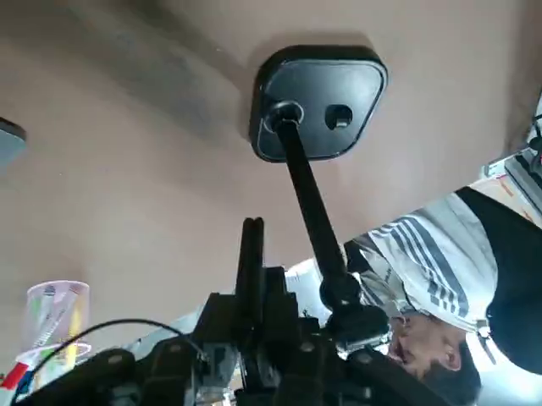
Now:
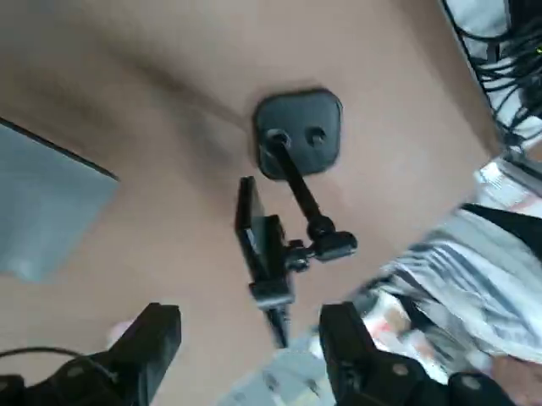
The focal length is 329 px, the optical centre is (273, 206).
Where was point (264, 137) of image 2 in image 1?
[270, 109]
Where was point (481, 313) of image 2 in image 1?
[425, 285]
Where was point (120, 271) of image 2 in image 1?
[41, 237]
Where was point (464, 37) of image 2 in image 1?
out of view
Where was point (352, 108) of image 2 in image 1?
[394, 83]
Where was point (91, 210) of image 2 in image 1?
out of view
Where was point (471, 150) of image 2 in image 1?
[492, 146]
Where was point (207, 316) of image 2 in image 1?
[154, 276]
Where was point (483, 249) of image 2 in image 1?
[448, 227]
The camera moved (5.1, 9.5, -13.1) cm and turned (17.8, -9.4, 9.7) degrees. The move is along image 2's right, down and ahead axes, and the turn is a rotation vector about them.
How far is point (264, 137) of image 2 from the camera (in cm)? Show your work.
Same point in image 1: (270, 109)
Lens distortion: small
Without the rotation = (270, 109) rotated by (-17.8, 9.4, -9.7) degrees = (316, 211)
Shift in y = 211 - 137 = 74 px
Pixels from centre = 211 - 206 = 5 px
Depth = (focal length * move down - pixels from centre * move ahead) / shift = (329 * 9.5 - 5 * (-13.1)) / 74 = (3125.5 - (-65.5)) / 74 = 3191 / 74 = 43.1 cm
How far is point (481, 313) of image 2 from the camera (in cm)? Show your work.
Same point in image 1: (425, 285)
Lens distortion: small
Without the rotation = (425, 285) rotated by (-17.8, 9.4, -9.7) degrees = (548, 381)
Shift in y = 381 - 313 = 68 px
Pixels from centre = 381 - 206 = 175 px
Depth = (focal length * move down - pixels from centre * move ahead) / shift = (329 * 9.5 - 175 * (-13.1)) / 68 = (3125.5 - (-2292.5)) / 68 = 5418 / 68 = 79.7 cm
